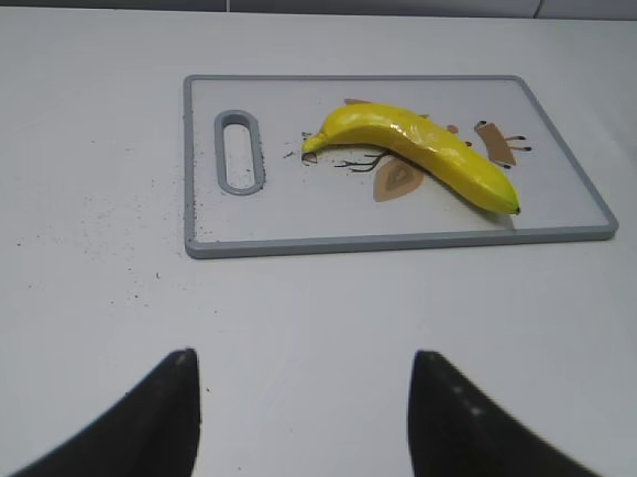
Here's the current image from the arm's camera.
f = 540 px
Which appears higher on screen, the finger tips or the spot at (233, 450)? In the photo, the finger tips appear higher than the spot at (233, 450).
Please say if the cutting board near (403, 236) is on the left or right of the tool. Right for the cutting board near (403, 236).
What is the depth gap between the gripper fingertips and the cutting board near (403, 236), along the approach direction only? I'd say 309 millimeters.
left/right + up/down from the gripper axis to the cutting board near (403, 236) It's 82 millimeters to the right and 71 millimeters down in the gripper's frame.
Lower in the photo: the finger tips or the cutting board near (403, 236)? In the photo, the finger tips appear lower than the cutting board near (403, 236).
